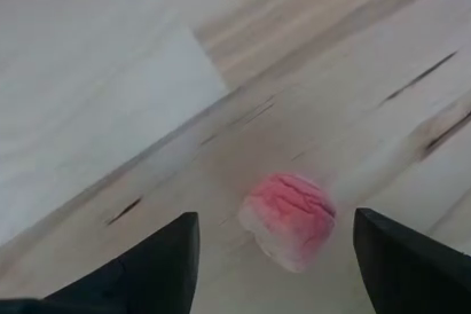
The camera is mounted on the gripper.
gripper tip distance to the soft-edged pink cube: 0.5 centimeters.
